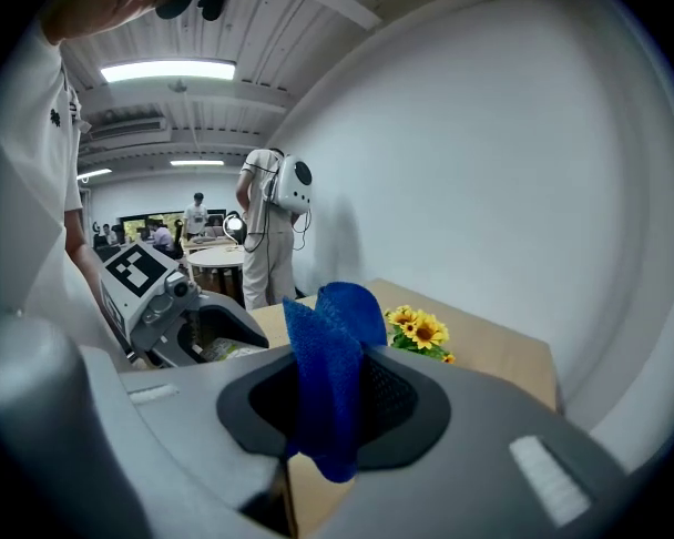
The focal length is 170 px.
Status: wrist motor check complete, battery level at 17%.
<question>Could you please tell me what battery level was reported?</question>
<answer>17%</answer>
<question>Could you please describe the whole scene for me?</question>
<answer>The photo shows an indoor workspace with pale walls, ceiling lights and a light wooden table with a bunch of flowers on it. A grey gripper and a blue cloth are in the foreground, with another device bearing a black-and-white marker to the left. A person wearing a white backpack-like unit stands nearby, and more people are visible at the far end of the room.</answer>
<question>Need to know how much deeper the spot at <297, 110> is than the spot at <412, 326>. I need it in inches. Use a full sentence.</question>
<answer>Along the optical axis, the spot at <297, 110> lies beyond the spot at <412, 326> by 49.6 inches.</answer>
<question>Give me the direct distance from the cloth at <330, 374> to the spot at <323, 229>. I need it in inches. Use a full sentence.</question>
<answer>The spot at <323, 229> lies at a distance from the cloth at <330, 374> of about 60.4 inches.</answer>
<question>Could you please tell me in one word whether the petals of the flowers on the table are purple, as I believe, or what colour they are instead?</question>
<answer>Yellow</answer>
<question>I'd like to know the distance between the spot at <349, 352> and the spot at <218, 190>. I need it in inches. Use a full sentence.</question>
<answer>The actual distance between the spot at <349, 352> and the spot at <218, 190> is close to 211.3 inches.</answer>
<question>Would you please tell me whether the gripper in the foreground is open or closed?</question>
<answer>The gripper appears to be closed around a blue cloth.</answer>
